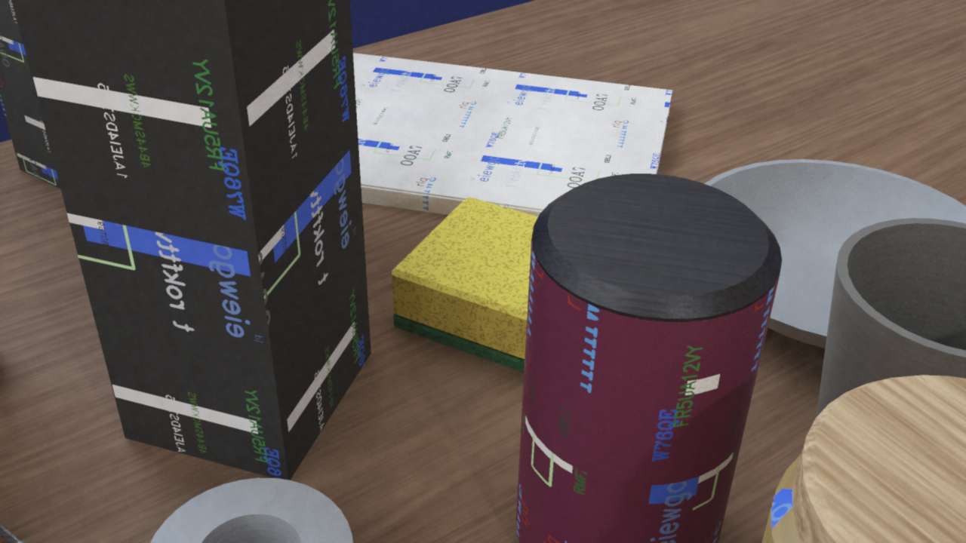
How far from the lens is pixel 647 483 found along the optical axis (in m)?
0.285

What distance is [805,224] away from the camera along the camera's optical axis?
0.489m

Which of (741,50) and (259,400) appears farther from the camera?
(741,50)

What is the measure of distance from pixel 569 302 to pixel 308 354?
0.127 metres

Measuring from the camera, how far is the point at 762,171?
49.1 cm

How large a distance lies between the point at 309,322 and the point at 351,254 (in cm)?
3.5

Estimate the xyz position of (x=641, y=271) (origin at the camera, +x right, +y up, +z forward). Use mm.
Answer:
(40, 0, 260)

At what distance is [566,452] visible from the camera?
289 mm

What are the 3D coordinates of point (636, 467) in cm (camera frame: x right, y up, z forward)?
(4.1, -5.3, 28.1)

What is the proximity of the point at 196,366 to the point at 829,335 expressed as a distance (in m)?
0.201

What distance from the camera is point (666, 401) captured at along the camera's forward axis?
26.7 centimetres

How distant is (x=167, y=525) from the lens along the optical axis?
32.3 centimetres

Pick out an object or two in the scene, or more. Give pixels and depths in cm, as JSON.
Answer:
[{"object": "can", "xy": [640, 360], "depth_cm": 26.0}]

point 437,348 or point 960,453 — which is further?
point 437,348

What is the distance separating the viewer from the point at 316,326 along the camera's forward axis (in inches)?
14.11

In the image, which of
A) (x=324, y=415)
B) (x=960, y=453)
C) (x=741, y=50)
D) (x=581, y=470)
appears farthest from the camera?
(x=741, y=50)

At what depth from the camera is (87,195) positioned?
31.4 cm

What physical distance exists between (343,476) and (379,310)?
3.73 inches
